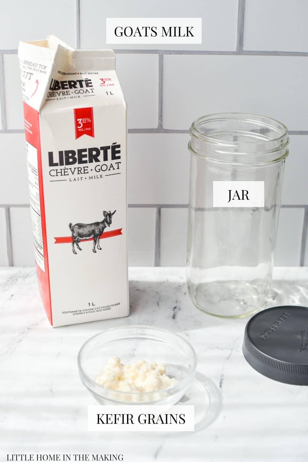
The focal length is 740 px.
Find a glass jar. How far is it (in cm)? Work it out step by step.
Position in the image: (233, 211)
Opposite edges: (225, 316), (240, 114)
Apparent size = √((240 - 225)² + (316 - 114)²) = 203 px
Physical size ≈ 18.7 cm
Distance = focal length × physical size / apparent size = 740 × 18.7 / 203 = 68.2 cm
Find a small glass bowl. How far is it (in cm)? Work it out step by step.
Position in the image: (133, 352)
Opposite edges: (77, 361), (195, 363)
Apparent size = √((195 - 77)² + (363 - 361)²) = 118 px
Physical size ≈ 9.6 cm
Distance = focal length × physical size / apparent size = 740 × 9.6 / 118 = 60.2 cm
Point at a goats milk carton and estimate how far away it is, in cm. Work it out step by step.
Position in the image: (75, 179)
Opposite edges: (59, 40), (87, 319)
Apparent size = √((87 - 59)² + (319 - 40)²) = 280 px
Physical size ≈ 22.6 cm
Distance = focal length × physical size / apparent size = 740 × 22.6 / 280 = 59.7 cm
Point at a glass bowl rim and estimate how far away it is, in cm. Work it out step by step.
Position in the image: (138, 393)
Opposite edges: (77, 361), (196, 365)
Apparent size = √((196 - 77)² + (365 - 361)²) = 119 px
Physical size ≈ 8.8 cm
Distance = focal length × physical size / apparent size = 740 × 8.8 / 119 = 54.7 cm
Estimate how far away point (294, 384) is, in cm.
57.7
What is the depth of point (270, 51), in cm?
66.8
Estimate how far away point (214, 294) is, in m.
0.69
